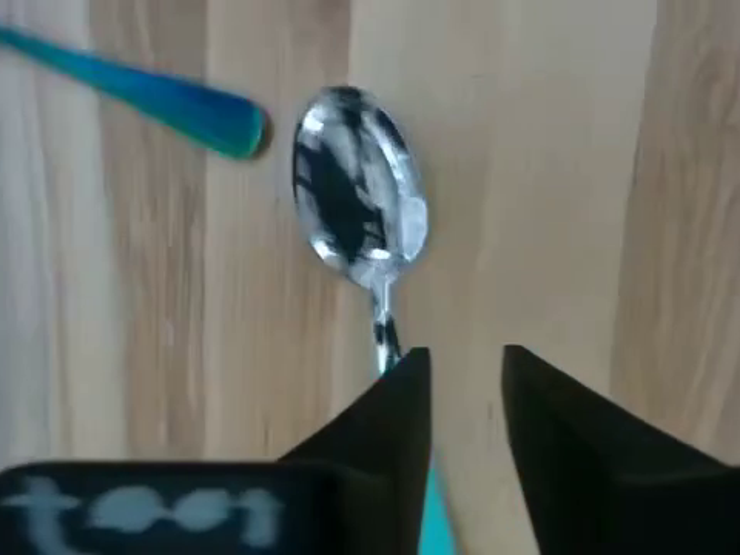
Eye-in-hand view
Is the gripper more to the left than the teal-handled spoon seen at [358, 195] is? No.
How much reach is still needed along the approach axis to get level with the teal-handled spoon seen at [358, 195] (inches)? 1.7 inches in the pointing direction.
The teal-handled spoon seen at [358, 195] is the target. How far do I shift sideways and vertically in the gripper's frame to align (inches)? Move 1.1 inches to the left and 1.2 inches up.
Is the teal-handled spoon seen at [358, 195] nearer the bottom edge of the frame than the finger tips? No.
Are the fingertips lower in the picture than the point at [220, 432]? No.
